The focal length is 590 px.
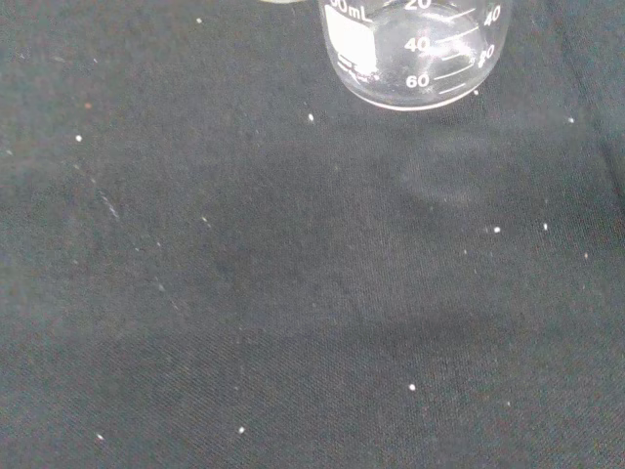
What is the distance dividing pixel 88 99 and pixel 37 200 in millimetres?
41

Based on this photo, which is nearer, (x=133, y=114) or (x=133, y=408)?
(x=133, y=408)

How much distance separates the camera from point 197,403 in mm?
157

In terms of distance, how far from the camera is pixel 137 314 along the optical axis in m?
0.168

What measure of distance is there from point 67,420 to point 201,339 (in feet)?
0.127

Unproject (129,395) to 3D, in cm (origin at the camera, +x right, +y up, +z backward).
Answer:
(-4.9, -4.2, -15.8)

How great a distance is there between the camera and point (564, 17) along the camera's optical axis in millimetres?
220

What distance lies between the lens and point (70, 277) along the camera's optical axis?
17.3 cm

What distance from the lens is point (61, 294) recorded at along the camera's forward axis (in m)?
0.171

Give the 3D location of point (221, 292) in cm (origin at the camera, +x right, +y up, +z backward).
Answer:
(-2.7, -1.6, -17.1)

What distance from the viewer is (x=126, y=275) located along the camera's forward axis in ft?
0.570

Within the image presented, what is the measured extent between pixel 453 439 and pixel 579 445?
32 mm

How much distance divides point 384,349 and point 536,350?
0.041 metres

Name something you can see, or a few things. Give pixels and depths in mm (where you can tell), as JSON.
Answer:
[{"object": "bench", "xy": [293, 294], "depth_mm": 171}, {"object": "beaker", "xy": [414, 49]}]

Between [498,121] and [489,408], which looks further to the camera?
[498,121]

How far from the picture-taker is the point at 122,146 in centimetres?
19.4

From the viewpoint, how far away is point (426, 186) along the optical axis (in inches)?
7.39
